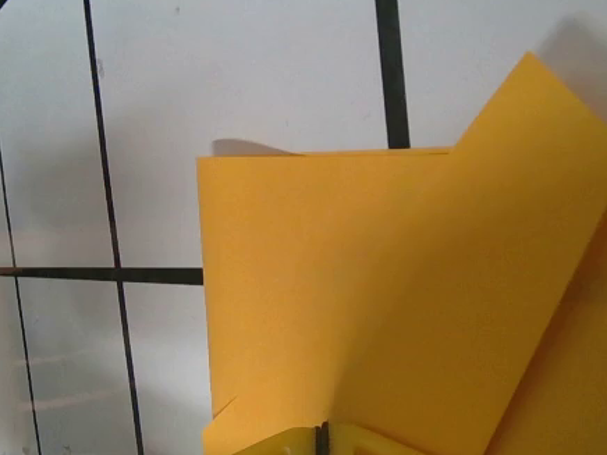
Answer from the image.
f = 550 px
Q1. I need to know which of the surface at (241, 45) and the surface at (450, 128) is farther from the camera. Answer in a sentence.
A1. The surface at (241, 45) is the more distant one.

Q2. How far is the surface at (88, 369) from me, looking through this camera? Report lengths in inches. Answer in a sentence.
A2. That's 7.0 in.

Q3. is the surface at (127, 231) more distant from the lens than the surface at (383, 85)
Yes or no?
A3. yes

